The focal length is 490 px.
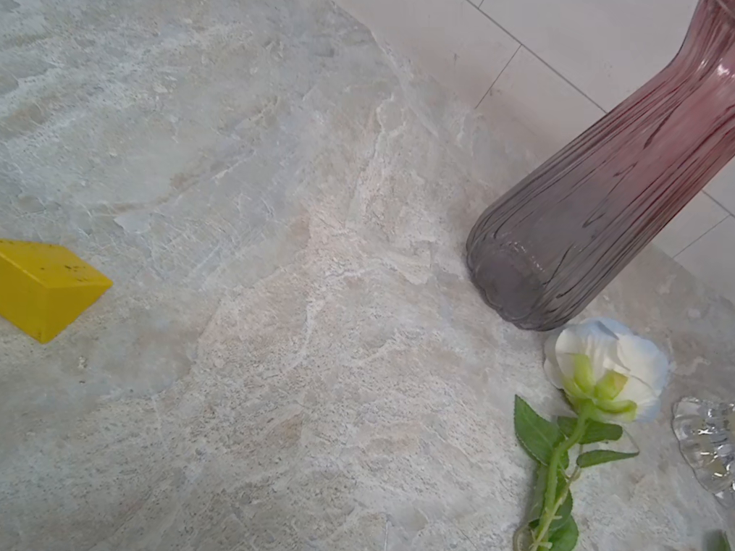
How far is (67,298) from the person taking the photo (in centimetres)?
19.8

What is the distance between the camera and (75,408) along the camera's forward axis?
0.195 meters

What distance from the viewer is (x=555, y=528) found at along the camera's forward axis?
26.0cm

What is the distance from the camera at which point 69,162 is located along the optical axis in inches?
10.19

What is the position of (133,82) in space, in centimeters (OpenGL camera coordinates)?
(-14.6, 11.2, -31.3)

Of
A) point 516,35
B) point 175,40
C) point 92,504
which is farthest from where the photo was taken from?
point 516,35

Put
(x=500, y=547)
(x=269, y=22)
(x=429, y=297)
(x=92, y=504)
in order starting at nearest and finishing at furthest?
(x=92, y=504)
(x=500, y=547)
(x=429, y=297)
(x=269, y=22)

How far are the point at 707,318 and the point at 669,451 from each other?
229 millimetres

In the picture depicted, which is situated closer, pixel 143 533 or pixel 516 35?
pixel 143 533

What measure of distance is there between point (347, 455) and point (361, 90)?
1.019 ft

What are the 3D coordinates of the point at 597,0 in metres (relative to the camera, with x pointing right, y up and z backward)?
(0.239, 0.266, -0.510)

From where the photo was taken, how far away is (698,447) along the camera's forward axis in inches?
14.64

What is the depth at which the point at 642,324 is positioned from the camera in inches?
17.80

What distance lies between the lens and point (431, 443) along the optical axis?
266 millimetres

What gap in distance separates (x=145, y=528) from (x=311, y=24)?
41.4cm

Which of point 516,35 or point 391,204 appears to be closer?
point 391,204

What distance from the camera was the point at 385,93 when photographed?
0.456m

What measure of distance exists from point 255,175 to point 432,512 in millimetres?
216

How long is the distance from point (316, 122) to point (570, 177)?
190 millimetres

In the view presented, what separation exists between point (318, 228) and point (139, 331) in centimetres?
12.9

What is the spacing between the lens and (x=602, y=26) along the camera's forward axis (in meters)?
0.522

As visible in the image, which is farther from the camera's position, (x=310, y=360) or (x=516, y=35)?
(x=516, y=35)

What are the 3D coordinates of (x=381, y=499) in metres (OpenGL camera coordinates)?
(0.007, -0.103, -0.234)
